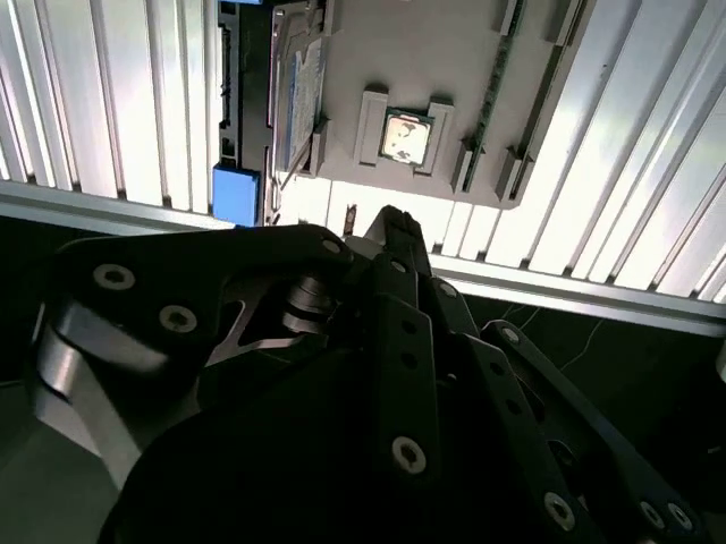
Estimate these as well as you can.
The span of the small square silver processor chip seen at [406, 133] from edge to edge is 32 millimeters.
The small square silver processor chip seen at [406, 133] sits 328 millimeters from the camera.
